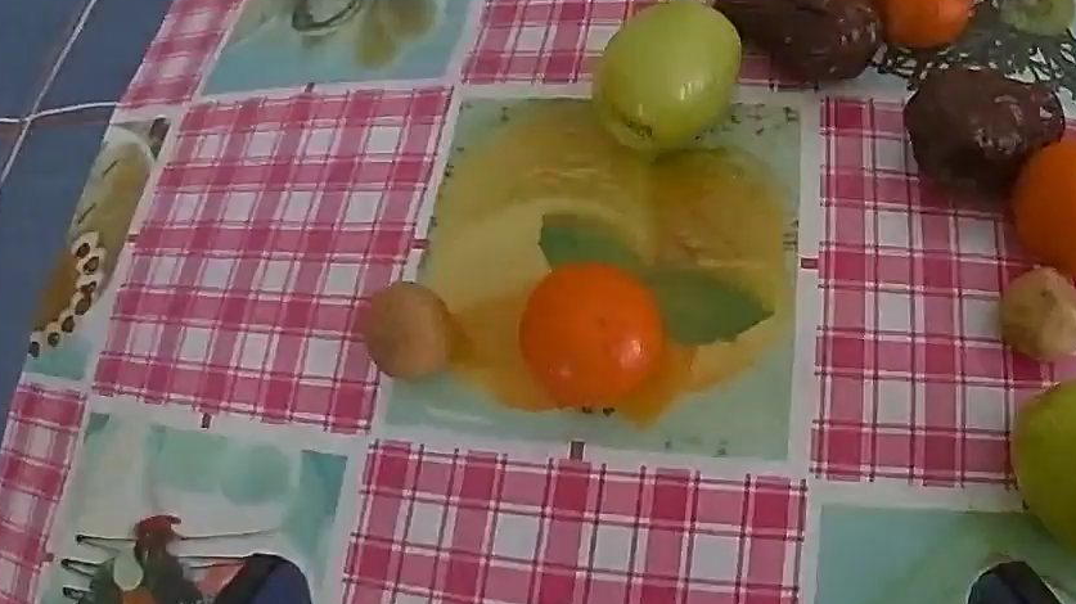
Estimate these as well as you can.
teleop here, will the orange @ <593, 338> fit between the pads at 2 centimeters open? No.
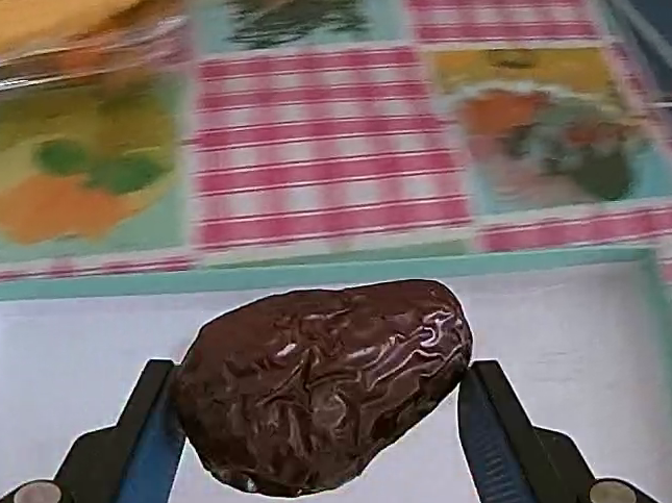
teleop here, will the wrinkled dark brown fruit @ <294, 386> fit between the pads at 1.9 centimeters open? No.
